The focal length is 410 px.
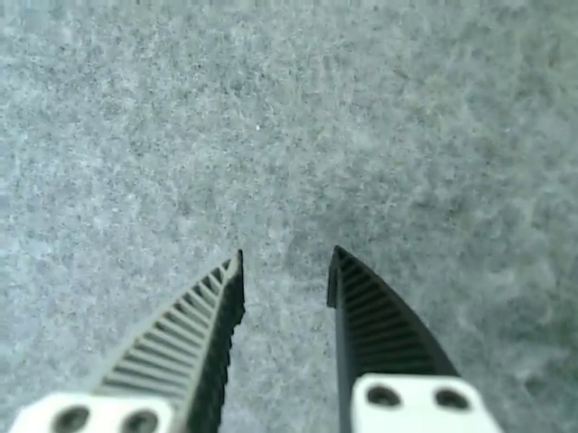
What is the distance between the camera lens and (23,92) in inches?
6.93

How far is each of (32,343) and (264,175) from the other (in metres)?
0.126

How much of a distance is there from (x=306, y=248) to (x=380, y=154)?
46 mm

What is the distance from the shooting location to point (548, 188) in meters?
0.148

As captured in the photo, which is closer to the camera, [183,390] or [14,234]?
[183,390]

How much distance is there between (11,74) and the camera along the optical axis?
0.177m

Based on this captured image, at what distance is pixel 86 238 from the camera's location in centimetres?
17.4

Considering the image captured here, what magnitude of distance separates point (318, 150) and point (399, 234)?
45mm

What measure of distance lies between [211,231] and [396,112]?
3.37 inches

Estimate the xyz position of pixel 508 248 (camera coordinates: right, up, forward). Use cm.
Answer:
(8.1, -1.0, 15.1)

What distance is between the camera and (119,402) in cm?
7.3

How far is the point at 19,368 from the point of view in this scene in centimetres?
17.9

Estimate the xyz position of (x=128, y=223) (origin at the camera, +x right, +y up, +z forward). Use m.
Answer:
(-0.067, -0.001, 0.171)

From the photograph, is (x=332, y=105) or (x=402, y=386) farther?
(x=332, y=105)

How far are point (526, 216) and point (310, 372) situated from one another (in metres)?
0.100

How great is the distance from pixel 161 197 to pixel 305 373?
9.2cm

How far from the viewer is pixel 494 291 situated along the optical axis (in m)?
0.152

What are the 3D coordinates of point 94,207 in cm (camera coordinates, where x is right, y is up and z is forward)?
(-8.2, 0.6, 17.3)

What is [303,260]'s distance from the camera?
0.161m

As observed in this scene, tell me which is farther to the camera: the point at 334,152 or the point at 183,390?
the point at 334,152

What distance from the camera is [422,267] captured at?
155 millimetres
